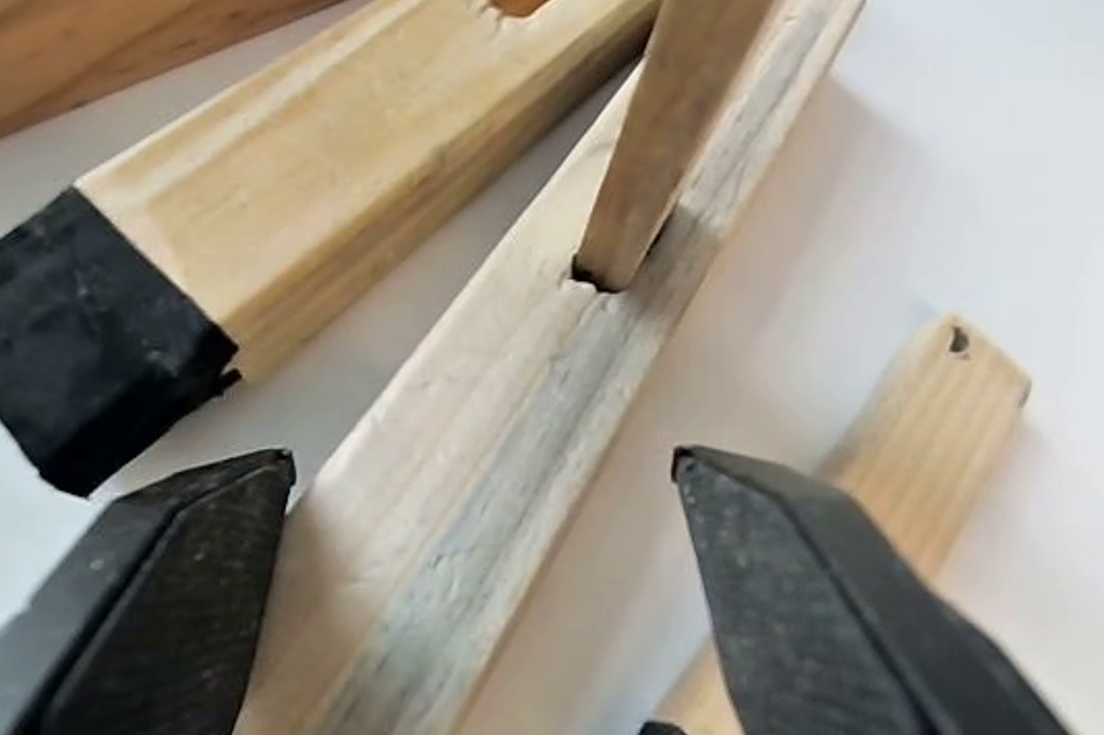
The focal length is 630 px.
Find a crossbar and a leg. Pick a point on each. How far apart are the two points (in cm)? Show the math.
Crossbar: at (703, 38), depth ≈ 6.6 cm
Leg: at (500, 402), depth ≈ 10.3 cm
Difference in the image plane ≈ 4.3 cm
Depth difference = 10.3 - 6.6 = 3.7 cm
Total distance = sqrt(difference in the image plane^2 + depth difference^2) = sqrt(4.3^2 + 3.7^2) = 5.7 cm
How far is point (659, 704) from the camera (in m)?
0.105
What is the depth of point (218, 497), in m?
0.077
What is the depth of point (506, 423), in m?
0.101
